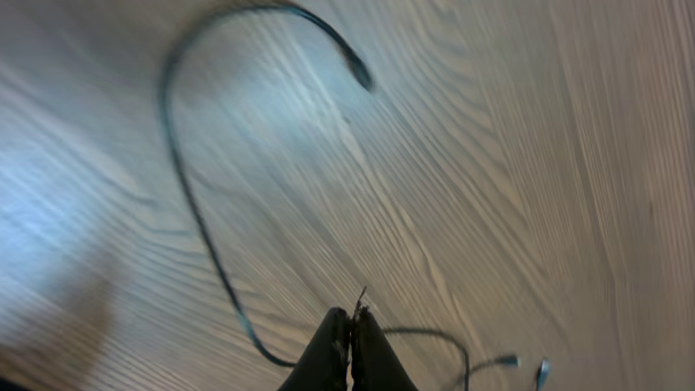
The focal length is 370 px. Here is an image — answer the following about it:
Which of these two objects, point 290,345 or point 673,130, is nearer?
point 290,345

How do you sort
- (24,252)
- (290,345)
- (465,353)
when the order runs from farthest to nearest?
(465,353) → (290,345) → (24,252)

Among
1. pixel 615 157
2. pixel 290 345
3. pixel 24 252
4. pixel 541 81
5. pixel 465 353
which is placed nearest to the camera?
pixel 24 252

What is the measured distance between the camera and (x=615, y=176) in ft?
1.481

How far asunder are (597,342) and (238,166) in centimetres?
66.2

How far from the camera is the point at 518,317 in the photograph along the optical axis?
1.686ft

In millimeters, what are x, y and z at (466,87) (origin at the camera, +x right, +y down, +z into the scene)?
(109, -99, 336)

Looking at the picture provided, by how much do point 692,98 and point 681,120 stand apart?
0.087 feet

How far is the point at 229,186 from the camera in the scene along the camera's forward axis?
0.310 m

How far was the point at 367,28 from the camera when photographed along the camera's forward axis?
0.947ft

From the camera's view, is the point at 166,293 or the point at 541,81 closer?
the point at 166,293

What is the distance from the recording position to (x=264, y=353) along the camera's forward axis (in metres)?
0.400

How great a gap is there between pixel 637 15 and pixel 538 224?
0.237m

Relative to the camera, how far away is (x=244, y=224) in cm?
32.8

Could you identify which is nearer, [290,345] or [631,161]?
[290,345]

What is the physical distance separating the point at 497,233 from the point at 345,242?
0.188 metres

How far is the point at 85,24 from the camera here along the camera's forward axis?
0.777ft

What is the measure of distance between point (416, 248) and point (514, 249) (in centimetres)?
14.1

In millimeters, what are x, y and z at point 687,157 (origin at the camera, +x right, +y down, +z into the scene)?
(452, -51, 478)

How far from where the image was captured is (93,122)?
0.857ft

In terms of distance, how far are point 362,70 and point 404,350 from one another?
346mm

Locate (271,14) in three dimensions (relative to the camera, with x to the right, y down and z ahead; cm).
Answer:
(-5.4, -12.9, 26.5)

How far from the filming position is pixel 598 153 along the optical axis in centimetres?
42.4
